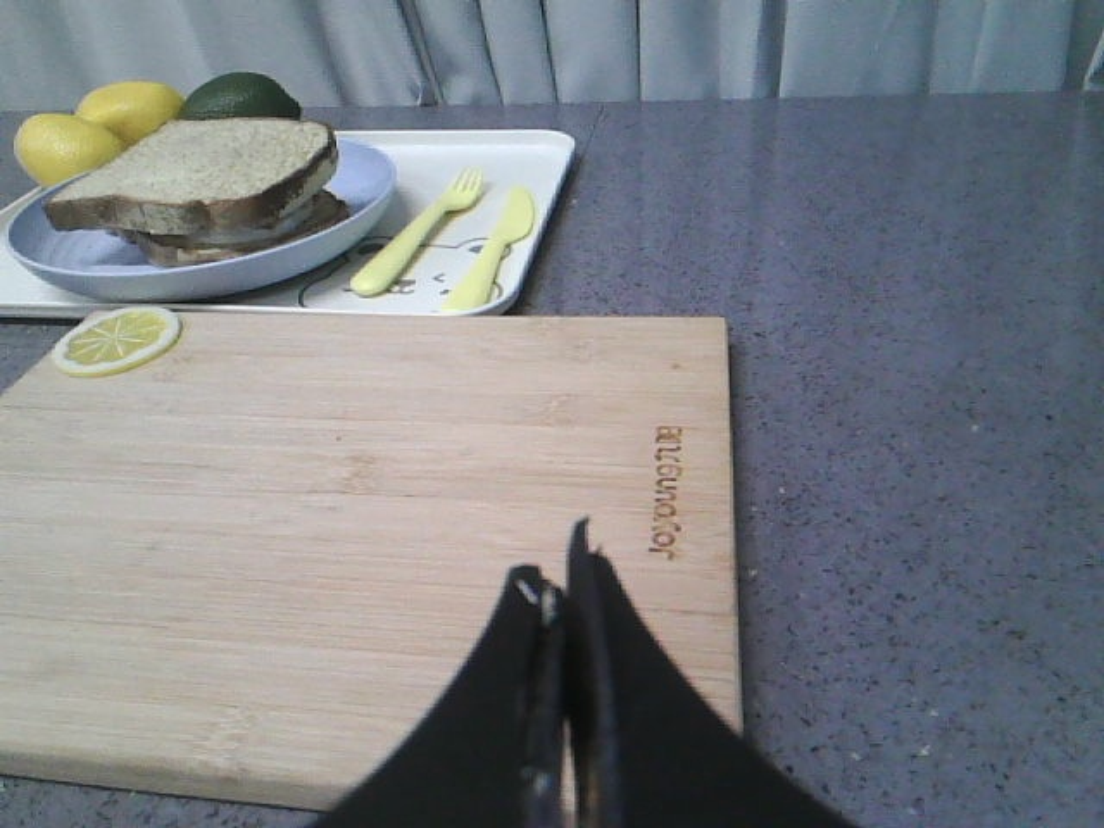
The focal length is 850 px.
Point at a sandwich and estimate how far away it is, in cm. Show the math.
Location: (225, 188)
Opposite edges: (47, 214), (335, 167)
Apparent size = √((335 − 47)² + (214 − 167)²) = 292 px
Actual size ≈ 16.1 cm
Distance = focal length × actual size / apparent size = 850 × 16.1 / 292 = 46.9 cm
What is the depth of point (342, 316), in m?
0.428
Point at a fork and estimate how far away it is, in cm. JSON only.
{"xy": [385, 266], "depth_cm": 48.1}
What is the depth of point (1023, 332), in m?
0.401
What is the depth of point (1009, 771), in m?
0.233
